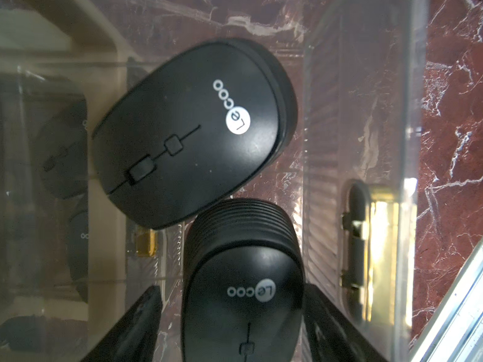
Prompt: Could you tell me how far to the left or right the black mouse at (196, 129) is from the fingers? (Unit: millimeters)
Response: Left 14 mm

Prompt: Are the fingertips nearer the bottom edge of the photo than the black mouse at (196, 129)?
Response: Yes

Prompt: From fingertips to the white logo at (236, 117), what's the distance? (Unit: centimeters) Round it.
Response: 7 cm

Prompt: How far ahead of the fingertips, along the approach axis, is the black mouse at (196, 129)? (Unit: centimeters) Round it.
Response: 2 cm

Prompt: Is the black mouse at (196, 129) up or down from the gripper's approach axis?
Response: Up

